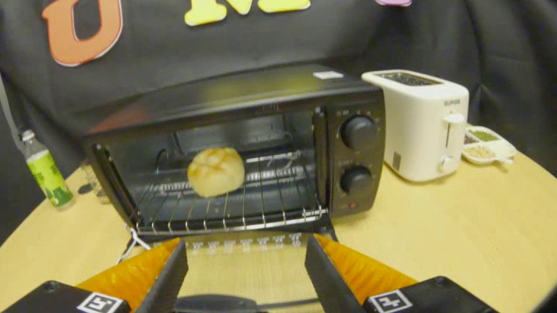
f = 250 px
(1) What's the z-distance of the white toaster from the camera? It may not be in the frame, in which case answer "can't see it".
Solution: It's roughly 26.6 cm from the lens.
(2) Point to a green-labelled bottle. It may not be in the frame, in which case answer "can't see it".
Solution: (47, 172)
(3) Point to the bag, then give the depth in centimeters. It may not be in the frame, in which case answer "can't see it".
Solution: can't see it
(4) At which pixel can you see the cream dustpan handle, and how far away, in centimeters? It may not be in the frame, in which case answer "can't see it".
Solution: can't see it
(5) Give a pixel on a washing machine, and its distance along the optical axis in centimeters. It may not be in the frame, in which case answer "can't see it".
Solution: can't see it
(6) Where in the image do you see the round golden bun, and how far from the camera (in centimeters)? It may not be in the frame, in which case answer "can't see it".
Solution: (215, 171), 27.6 cm
